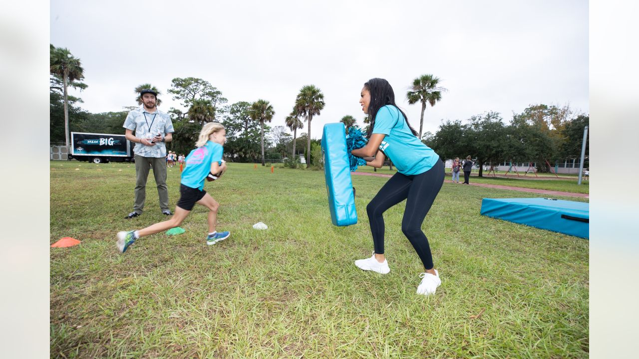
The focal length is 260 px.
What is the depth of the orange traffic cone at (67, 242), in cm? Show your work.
Endpoints: (51, 244), (80, 242)
Real span: about 36.3 cm
Apparent span = sqrt((80 - 51)^2 + (244 - 242)^2) = 29 px
Distance = focal length * real span / apparent span = 260 * 36.3 / 29 = 325.4 cm
